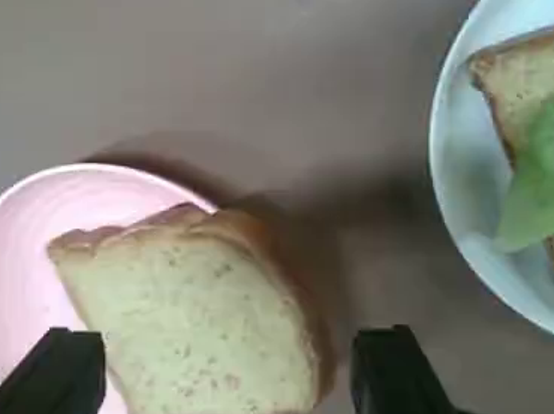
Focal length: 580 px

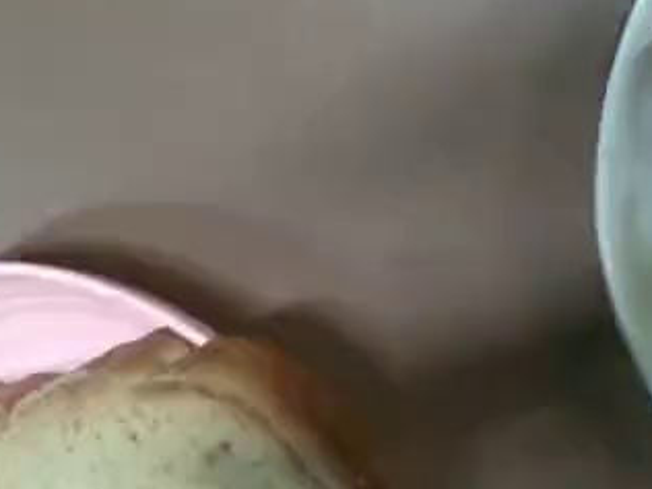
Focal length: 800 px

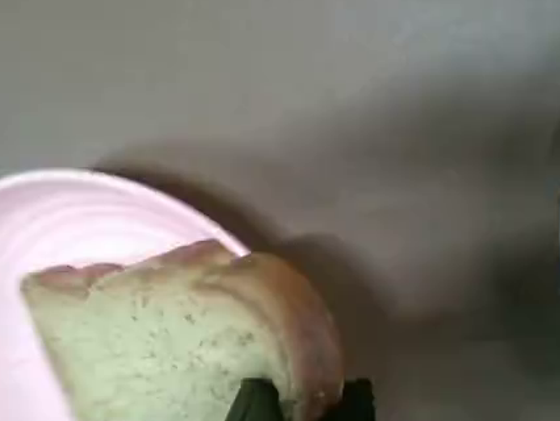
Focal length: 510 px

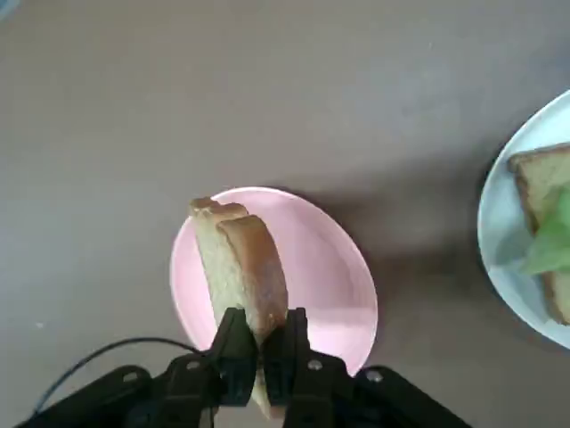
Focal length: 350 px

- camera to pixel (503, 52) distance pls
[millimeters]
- 222 mm.
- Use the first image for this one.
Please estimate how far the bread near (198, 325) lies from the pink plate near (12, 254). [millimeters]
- Best guess: 126 mm.
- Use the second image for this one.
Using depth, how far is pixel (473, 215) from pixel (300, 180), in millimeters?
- Just about 46 mm.
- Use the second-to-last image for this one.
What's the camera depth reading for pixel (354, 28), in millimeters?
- That's 164 mm.
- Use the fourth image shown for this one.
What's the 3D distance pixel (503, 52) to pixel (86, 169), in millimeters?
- I'd say 408 mm.
